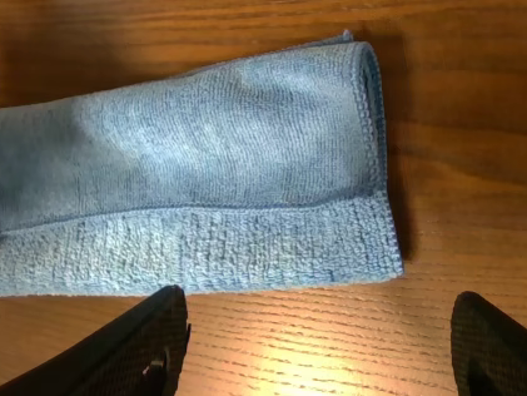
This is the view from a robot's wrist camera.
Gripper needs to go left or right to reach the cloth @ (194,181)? Left.
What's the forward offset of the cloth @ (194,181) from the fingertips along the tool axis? ~3.9in.
